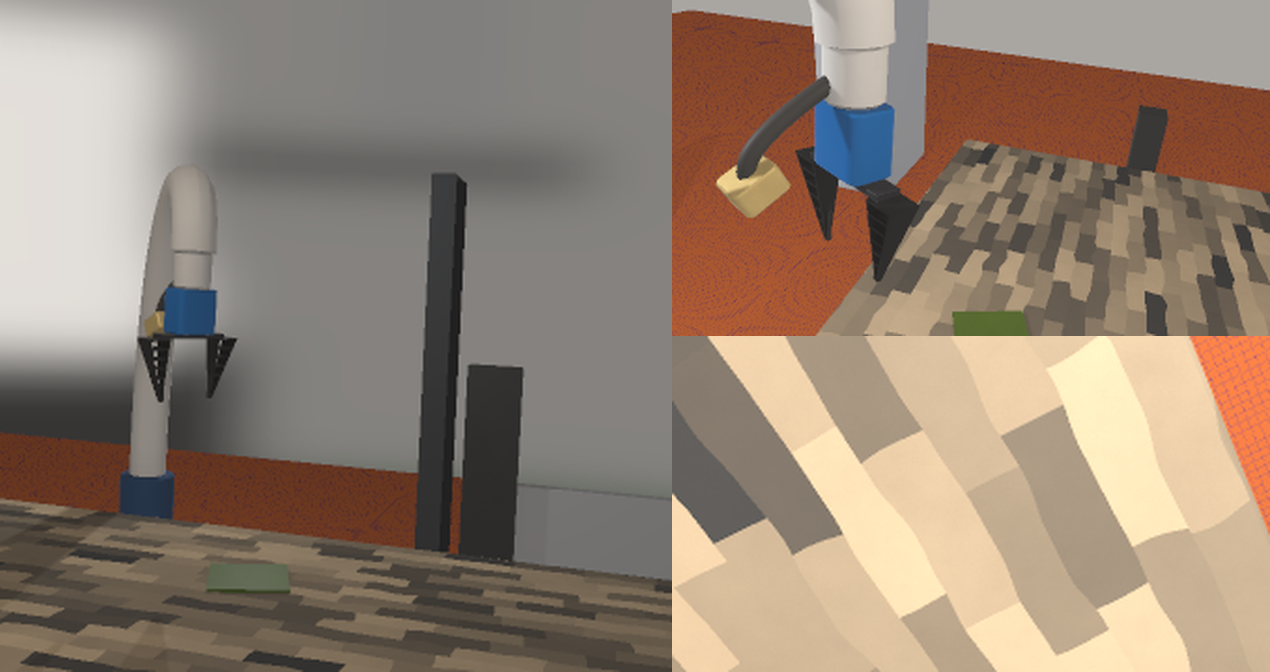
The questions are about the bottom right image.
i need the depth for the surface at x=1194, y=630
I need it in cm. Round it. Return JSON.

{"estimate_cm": 30}

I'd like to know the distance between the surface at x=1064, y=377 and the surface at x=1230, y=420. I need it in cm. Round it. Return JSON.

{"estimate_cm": 86}

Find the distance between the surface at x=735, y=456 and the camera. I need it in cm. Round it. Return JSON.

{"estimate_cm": 28}

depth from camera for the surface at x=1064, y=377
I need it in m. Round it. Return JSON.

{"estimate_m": 0.27}

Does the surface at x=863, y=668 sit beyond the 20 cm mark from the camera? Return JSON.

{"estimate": true}

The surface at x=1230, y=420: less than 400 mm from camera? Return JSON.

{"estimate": false}

